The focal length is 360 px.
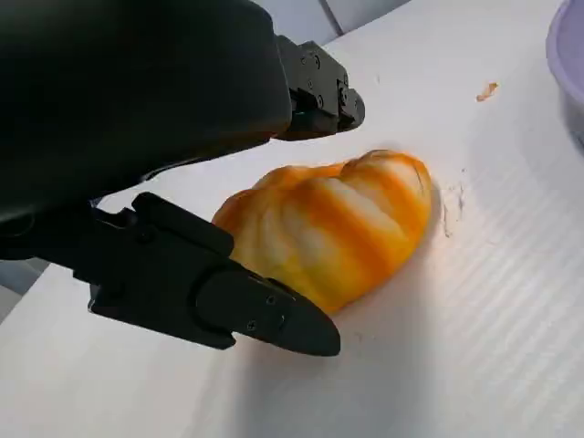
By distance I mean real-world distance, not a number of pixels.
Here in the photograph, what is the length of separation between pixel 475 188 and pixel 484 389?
0.251 ft

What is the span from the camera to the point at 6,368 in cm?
30.8

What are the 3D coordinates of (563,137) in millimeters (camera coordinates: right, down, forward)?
(98, -31, 131)

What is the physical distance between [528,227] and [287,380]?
0.097 metres

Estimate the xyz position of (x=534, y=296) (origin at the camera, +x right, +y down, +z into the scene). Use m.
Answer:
(0.067, 0.021, 0.100)

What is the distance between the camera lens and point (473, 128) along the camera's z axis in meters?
0.164

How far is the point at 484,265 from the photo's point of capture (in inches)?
4.52

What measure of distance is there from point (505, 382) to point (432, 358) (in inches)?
0.79

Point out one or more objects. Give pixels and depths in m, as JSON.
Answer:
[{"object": "striped orange bread roll", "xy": [333, 223], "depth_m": 0.123}, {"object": "small crumb", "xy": [486, 91], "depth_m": 0.177}]

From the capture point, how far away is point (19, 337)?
13.68 inches

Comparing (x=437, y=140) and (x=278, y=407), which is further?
(x=437, y=140)

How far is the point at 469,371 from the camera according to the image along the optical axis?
0.315ft

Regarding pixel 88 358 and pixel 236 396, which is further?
pixel 88 358

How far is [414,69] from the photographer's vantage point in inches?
9.66

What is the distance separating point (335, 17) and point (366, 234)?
14.40 inches

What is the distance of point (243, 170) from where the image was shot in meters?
0.302

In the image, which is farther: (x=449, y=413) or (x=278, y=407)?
(x=278, y=407)

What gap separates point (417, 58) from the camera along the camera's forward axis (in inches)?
10.02
